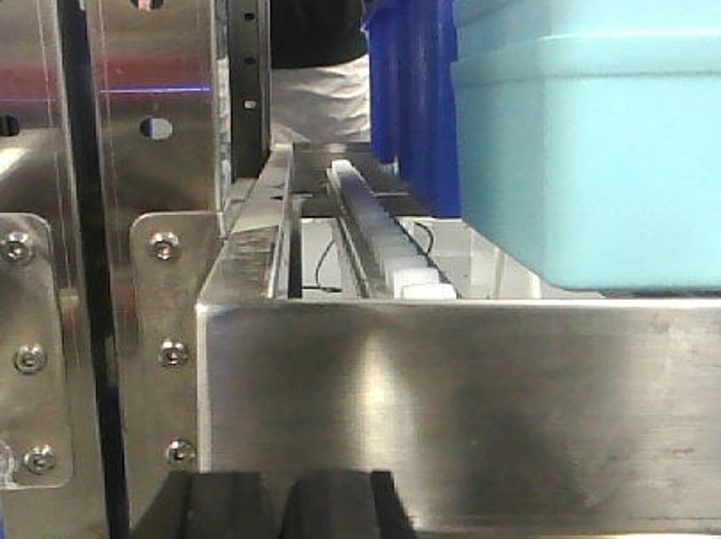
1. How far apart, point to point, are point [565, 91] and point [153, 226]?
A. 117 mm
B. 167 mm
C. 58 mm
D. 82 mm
B
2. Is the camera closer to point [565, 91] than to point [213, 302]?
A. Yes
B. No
B
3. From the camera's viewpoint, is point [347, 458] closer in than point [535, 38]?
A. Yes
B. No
A
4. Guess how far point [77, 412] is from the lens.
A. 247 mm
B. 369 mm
B
